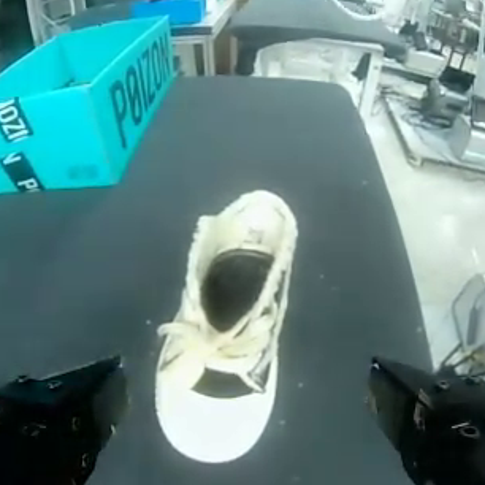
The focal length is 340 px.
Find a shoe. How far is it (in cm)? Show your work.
Location: (229, 322)
Edges: (173, 318), (280, 333)
Size in pixels = √((280 - 173)² + (333 - 318)²) = 108 px
Real size ≈ 7.7 cm
Distance from the camera = focal length · real size / size in pixels = 340 · 7.7 / 108 = 24.2 cm
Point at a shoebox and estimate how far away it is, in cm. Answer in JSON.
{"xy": [64, 111], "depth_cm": 34.0}
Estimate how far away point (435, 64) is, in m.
2.381
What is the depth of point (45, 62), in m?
0.557
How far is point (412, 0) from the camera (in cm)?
239.9
